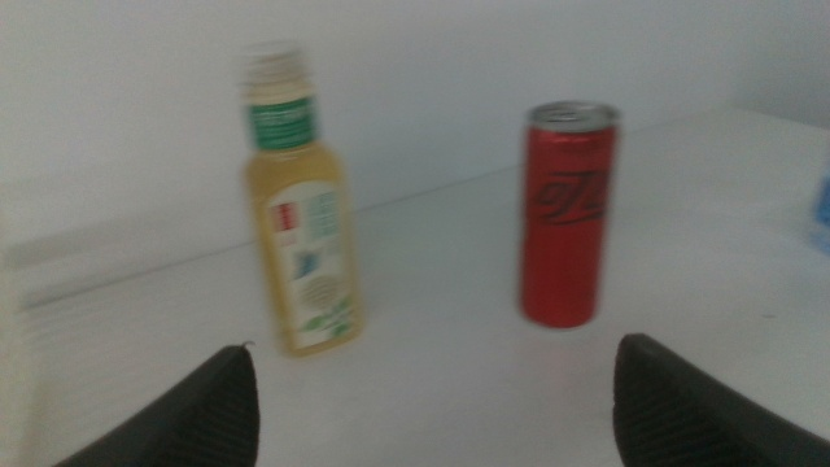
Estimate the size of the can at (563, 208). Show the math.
Real size ~ 15.4 cm
Edges: (550, 326), (575, 102)
Apparent size = sqrt((575 - 550)**2 + (326 - 102)**2) = 225 px
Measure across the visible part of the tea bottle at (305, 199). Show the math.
Real size ~ 5.8 cm
Edges: (254, 210), (345, 191)
Apparent size = sqrt((345 - 254)**2 + (210 - 191)**2) = 93 px
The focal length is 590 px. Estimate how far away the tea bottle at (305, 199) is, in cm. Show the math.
Distance = focal length * real size / apparent size = 590 * 5.8 / 93 = 36.8 cm
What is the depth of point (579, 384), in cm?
36.7
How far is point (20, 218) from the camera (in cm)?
48.3
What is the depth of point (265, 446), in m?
0.35
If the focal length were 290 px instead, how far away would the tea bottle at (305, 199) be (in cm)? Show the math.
Distance = focal length * real size / apparent size = 290 * 5.8 / 93 = 18.1 cm
